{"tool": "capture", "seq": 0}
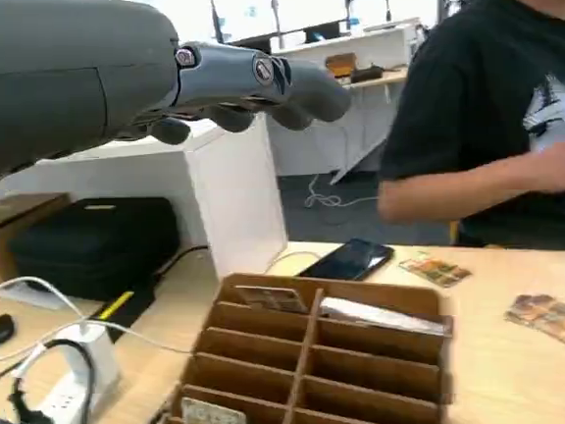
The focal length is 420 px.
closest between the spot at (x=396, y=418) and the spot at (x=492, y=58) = the spot at (x=396, y=418)
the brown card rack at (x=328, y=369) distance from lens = 31.6 cm
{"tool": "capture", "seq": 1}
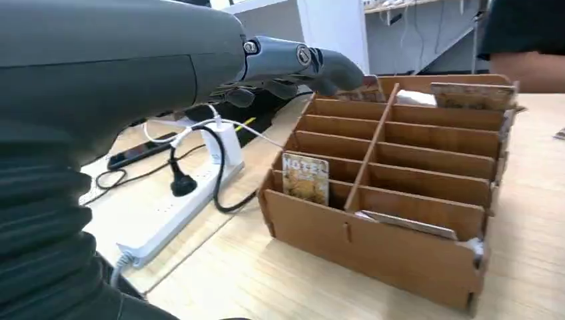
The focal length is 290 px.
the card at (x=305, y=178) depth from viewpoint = 27.0 cm
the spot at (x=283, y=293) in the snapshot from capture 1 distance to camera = 26.4 cm
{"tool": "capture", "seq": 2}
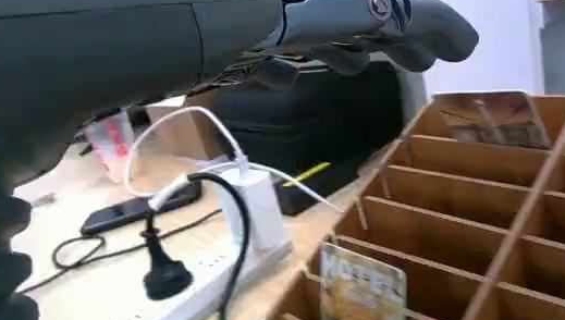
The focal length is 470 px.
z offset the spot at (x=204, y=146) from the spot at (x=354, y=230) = 51.7 cm
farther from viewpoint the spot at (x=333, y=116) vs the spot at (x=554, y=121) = the spot at (x=333, y=116)
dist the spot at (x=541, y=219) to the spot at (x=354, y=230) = 10.0 cm
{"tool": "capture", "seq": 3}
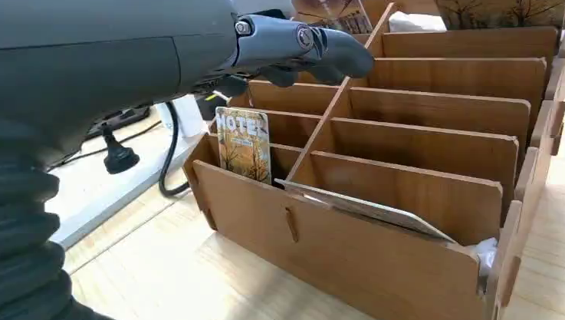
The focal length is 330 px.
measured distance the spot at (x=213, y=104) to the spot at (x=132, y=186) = 19.7 cm
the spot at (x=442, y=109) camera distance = 15.7 cm
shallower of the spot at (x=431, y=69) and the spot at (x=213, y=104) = the spot at (x=431, y=69)
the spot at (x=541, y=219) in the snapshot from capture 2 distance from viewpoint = 18.1 cm
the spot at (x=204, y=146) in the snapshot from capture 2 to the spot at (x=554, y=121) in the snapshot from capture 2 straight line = 61.4 cm
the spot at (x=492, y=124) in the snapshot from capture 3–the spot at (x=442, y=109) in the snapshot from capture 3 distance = 2.2 cm
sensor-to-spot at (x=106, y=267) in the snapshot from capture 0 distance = 58.5 cm
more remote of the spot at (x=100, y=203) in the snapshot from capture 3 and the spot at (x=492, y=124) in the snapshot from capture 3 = the spot at (x=100, y=203) in the snapshot from capture 3
